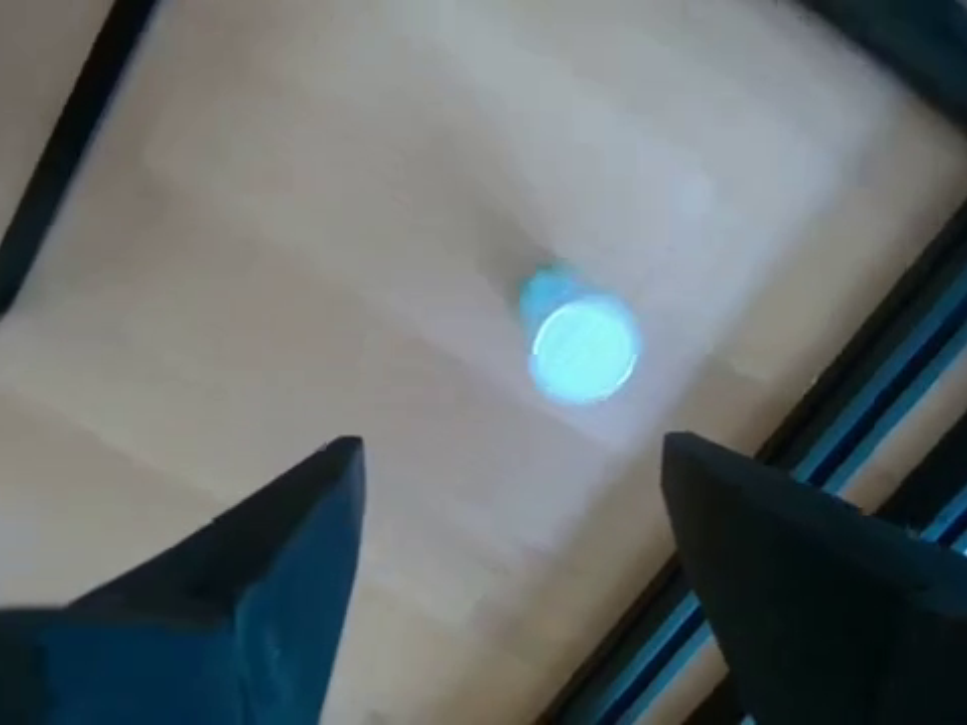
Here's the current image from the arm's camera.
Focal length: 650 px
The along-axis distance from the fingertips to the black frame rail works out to 4 inches.
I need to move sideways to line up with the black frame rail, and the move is 5 inches right.
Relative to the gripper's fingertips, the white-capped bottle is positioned 1 inch right, 0 inches up and 2 inches forward.
